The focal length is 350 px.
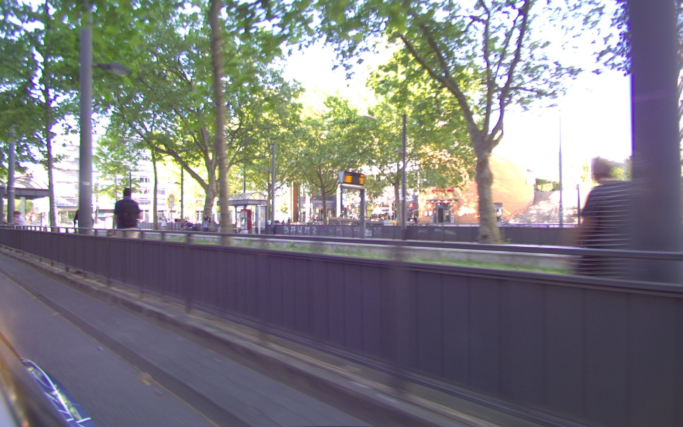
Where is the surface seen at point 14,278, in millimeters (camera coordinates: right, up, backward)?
(-7830, -1558, -8642)

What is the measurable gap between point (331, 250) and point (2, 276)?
10552 millimetres

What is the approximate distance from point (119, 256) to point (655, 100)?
6449 millimetres

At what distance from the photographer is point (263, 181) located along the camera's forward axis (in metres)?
51.7

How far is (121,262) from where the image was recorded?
551 cm

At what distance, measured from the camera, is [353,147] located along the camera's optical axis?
39.9m

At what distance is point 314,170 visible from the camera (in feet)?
157

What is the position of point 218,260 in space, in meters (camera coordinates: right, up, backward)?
(-4.14, -1.65, -12.54)

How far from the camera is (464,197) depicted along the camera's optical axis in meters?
55.6

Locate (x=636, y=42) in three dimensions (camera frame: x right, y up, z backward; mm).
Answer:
(1431, 785, -1690)

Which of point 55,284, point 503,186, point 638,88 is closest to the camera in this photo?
point 638,88

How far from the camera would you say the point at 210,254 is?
14.6 metres

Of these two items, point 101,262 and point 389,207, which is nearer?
point 101,262

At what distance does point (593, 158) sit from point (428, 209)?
5802 centimetres

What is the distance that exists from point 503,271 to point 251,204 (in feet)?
65.7

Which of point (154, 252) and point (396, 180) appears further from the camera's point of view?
point (396, 180)

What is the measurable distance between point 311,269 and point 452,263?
14.2 feet

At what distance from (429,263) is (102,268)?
27.2 feet

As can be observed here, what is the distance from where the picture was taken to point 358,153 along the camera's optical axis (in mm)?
34000

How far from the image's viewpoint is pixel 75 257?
24.1 ft

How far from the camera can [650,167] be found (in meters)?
1.66

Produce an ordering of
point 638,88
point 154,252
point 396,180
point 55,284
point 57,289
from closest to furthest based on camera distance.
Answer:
point 638,88
point 154,252
point 57,289
point 55,284
point 396,180

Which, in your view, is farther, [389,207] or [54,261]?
[389,207]
